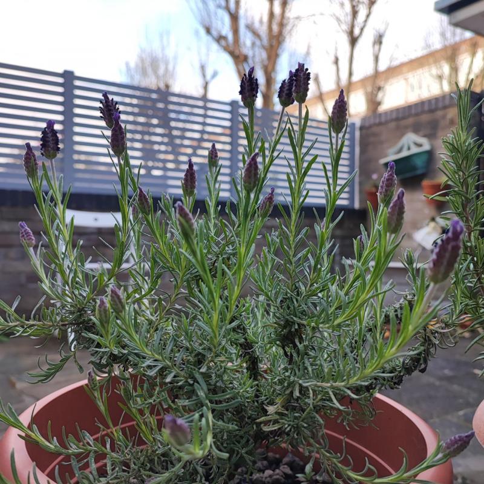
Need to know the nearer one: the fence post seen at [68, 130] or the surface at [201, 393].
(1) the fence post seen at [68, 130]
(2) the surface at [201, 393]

(2)

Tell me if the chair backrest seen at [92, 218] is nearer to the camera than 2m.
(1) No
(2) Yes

(1)

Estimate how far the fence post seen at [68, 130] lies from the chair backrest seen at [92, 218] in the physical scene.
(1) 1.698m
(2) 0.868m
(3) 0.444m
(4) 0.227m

(2)

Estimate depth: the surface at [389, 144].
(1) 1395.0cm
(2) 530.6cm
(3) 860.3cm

(2)

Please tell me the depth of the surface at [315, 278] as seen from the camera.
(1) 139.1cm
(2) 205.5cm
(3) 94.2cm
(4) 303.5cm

(2)

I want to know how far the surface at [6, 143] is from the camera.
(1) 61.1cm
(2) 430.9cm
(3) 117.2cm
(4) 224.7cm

(2)

